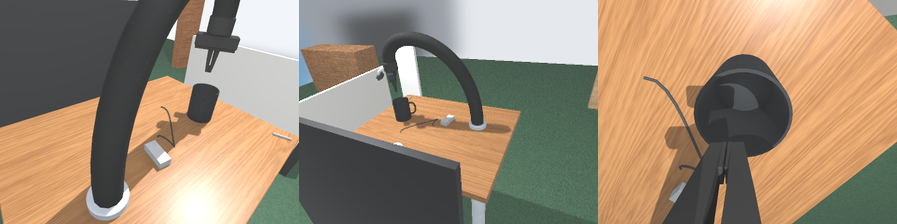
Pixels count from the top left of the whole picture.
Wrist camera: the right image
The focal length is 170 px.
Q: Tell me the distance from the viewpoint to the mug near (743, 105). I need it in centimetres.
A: The depth is 26.8cm.
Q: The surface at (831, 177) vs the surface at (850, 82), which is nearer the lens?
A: That's the surface at (850, 82).
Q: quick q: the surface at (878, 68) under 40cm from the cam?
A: Yes
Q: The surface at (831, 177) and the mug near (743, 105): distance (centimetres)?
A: About 23.9cm.
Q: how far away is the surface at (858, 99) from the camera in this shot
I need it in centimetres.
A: 26.9cm from the camera.
